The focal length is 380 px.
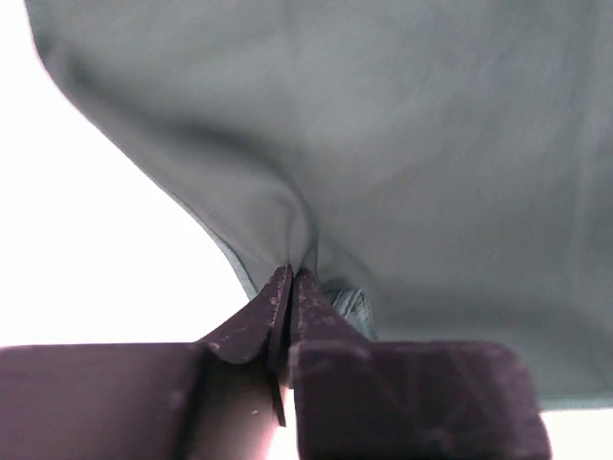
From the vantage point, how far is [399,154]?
0.561 feet

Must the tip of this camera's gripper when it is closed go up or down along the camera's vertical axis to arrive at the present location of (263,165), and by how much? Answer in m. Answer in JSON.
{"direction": "up", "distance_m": 0.050}

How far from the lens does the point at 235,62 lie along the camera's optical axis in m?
0.164

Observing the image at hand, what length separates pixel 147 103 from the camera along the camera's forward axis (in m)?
0.171

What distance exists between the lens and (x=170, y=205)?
0.189 meters

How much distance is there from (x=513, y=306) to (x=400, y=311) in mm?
58

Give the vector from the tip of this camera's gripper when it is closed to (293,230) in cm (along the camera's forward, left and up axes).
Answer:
(3.5, 0.2, 1.9)

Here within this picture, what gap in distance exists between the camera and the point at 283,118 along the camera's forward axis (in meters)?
0.169

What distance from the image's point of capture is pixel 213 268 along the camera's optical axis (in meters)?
0.199

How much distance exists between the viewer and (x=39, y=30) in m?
0.163

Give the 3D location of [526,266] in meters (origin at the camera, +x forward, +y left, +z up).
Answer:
(0.186, -0.109, -0.016)

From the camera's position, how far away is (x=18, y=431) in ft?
0.107

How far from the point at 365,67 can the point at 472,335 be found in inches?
5.86

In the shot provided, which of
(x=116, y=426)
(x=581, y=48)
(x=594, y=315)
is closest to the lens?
(x=116, y=426)

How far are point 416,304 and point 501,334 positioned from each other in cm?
5.3

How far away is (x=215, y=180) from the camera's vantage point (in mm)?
178

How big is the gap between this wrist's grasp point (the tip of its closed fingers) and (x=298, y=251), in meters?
0.035

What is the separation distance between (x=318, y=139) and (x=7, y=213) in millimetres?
167

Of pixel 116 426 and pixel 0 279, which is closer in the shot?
pixel 116 426

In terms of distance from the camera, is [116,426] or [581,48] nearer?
[116,426]

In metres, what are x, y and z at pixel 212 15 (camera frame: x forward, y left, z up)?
(0.157, 0.041, 0.093)

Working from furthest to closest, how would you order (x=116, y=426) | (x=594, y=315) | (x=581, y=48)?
(x=594, y=315), (x=581, y=48), (x=116, y=426)

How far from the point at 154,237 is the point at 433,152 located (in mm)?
145

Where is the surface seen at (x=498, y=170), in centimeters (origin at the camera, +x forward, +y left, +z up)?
(17.3, -8.8, 3.0)

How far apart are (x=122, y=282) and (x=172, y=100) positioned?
103 mm

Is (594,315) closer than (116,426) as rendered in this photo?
No

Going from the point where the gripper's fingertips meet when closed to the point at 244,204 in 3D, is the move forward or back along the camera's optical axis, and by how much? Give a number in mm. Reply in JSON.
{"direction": "forward", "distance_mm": 31}
